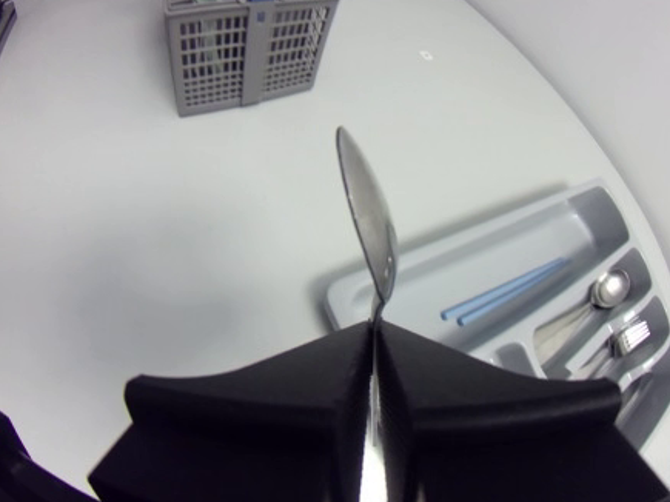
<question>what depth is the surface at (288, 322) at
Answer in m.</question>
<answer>0.248 m</answer>
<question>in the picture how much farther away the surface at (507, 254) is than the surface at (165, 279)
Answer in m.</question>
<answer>0.074 m</answer>
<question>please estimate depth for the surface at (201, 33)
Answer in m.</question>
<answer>0.221 m</answer>
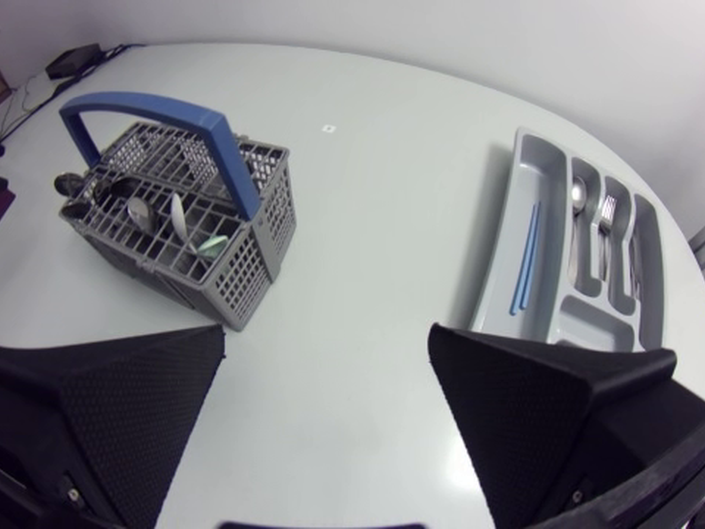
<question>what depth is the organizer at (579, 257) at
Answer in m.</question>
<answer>0.377 m</answer>
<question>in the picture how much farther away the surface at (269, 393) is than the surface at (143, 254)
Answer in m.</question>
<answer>0.071 m</answer>
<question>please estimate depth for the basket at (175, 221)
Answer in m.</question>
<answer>0.216 m</answer>
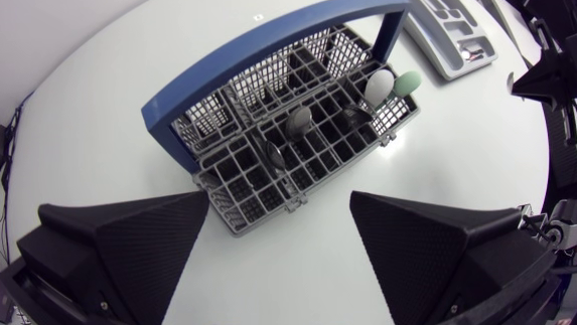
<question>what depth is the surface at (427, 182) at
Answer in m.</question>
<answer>0.309 m</answer>
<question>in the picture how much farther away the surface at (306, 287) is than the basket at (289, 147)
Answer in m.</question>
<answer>0.083 m</answer>
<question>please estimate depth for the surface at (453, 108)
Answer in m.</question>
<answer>0.340 m</answer>
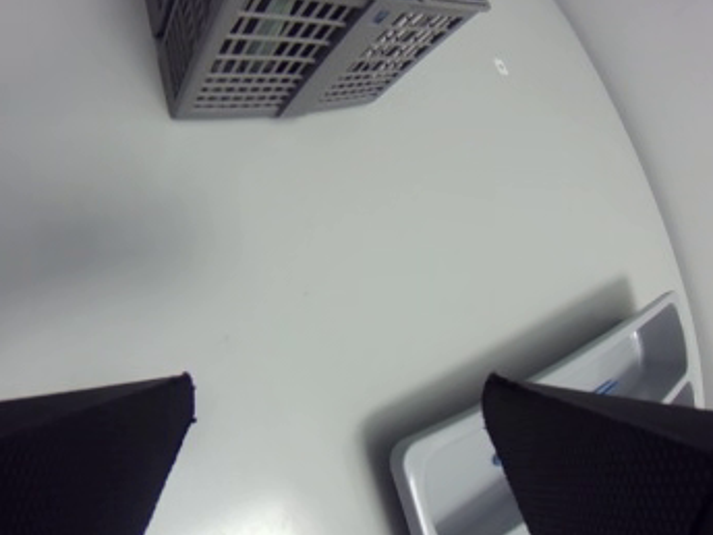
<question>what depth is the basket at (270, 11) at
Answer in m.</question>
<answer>0.173 m</answer>
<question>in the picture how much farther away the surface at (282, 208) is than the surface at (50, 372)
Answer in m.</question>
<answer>0.085 m</answer>
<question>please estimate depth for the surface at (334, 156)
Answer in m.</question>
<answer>0.292 m</answer>
